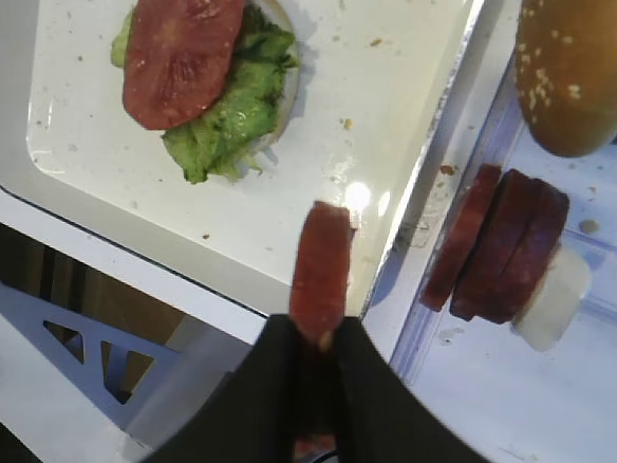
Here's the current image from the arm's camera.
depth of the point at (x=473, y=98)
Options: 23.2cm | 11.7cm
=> 23.2cm
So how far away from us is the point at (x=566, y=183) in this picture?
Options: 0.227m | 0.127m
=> 0.227m
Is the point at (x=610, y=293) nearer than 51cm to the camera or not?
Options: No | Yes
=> Yes
